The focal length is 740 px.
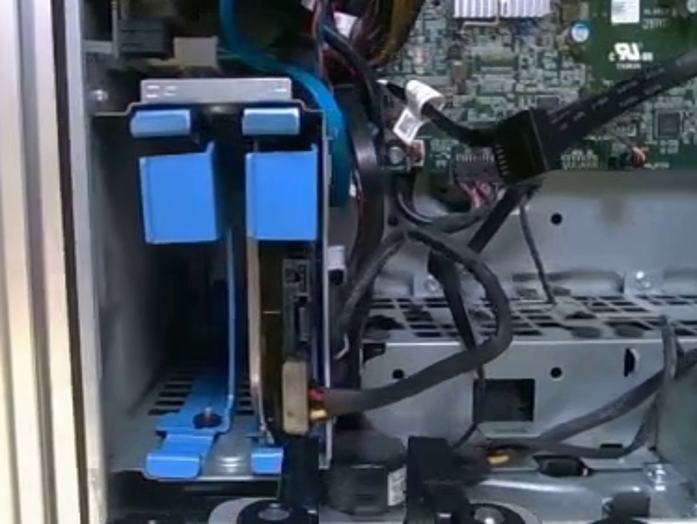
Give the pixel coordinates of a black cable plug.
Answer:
(522,146)

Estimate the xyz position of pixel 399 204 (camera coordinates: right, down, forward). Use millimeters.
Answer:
(24, -27, 347)

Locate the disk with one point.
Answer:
(289, 316)

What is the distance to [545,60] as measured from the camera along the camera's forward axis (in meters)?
0.347

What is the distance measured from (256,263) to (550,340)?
0.416ft

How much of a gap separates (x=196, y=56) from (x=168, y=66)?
11mm

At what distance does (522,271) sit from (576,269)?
0.028 metres

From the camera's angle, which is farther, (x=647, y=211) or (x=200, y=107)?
(x=647, y=211)

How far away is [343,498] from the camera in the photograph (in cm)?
24.5

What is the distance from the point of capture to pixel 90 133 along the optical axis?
0.677 ft

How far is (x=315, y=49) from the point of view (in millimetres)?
254

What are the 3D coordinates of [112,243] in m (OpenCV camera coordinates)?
(-0.078, -0.006, 0.238)

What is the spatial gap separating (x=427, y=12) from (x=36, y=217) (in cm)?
22.0

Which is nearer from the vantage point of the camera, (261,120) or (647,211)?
(261,120)

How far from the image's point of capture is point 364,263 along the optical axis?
263 mm

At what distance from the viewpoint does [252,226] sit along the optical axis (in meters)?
0.215

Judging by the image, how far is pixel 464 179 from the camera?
348 mm

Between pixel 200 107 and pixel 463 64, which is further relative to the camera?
pixel 463 64

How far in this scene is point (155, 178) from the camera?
8.39 inches
